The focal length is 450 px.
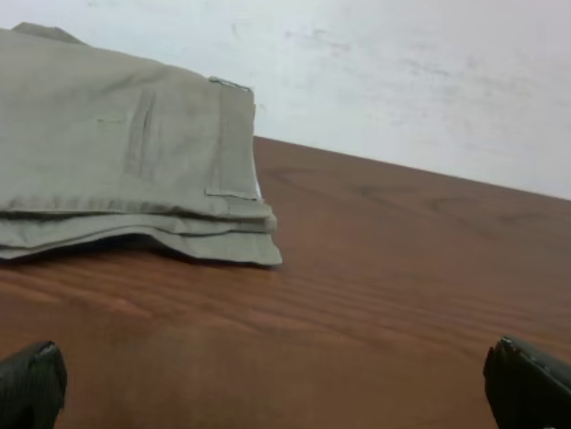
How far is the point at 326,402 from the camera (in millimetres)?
291

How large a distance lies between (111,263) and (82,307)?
0.160 ft

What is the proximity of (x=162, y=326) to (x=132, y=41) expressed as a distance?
0.393 m

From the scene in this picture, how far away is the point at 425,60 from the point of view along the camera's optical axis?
1.878 feet

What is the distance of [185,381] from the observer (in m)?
0.279

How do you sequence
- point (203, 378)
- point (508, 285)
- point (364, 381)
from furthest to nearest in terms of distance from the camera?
point (508, 285) > point (364, 381) > point (203, 378)

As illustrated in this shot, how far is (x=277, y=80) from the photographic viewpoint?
0.579 metres

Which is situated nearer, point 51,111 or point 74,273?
point 74,273

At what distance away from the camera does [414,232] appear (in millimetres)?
499

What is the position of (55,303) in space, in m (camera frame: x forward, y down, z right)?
(0.304, 0.062, -0.159)

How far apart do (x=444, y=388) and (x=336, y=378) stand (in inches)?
3.21

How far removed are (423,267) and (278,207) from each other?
160mm

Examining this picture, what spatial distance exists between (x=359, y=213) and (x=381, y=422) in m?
0.258

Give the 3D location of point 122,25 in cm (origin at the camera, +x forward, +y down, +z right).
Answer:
(53.8, -23.3, -20.1)

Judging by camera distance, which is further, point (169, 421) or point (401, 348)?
point (401, 348)

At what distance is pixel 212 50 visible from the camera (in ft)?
1.827

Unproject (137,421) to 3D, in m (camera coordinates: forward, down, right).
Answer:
(0.250, 0.117, -0.083)

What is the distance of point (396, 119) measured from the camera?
0.613 m

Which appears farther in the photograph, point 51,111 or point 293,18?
point 293,18

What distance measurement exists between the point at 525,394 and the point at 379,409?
234 millimetres

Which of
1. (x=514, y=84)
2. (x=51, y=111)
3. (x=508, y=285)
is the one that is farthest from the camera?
(x=514, y=84)

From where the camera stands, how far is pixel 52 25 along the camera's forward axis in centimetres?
53.4

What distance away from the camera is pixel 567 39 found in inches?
22.25
